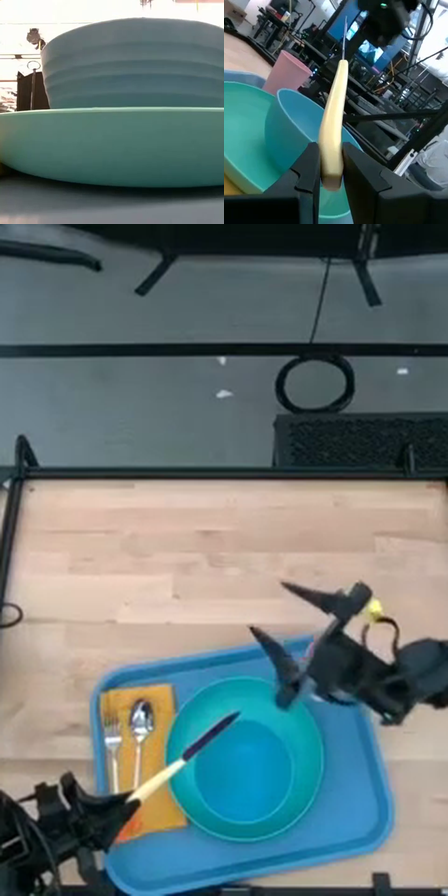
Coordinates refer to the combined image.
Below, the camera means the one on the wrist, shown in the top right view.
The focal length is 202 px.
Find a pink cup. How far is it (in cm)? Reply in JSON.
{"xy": [289, 71], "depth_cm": 39.3}
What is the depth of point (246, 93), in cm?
33.8
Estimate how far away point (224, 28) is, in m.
0.715
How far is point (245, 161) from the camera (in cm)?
23.2
